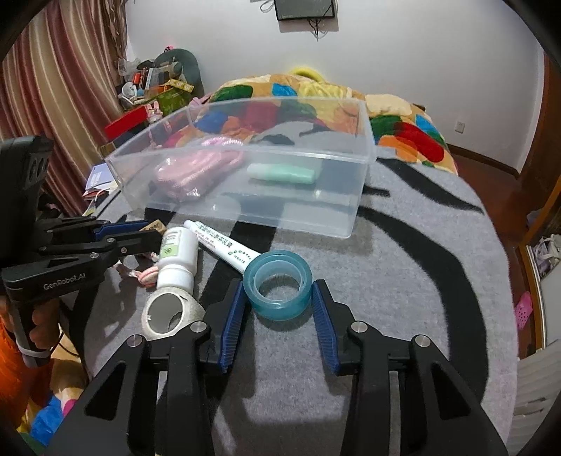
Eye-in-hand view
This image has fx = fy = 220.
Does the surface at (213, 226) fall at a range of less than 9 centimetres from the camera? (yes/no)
no
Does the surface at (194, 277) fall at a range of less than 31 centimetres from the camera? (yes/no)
yes
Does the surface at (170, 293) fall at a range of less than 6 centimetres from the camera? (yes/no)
no
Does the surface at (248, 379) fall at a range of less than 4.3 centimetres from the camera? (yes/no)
no
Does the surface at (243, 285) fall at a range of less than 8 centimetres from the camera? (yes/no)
no
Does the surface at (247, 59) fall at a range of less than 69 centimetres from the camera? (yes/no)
no
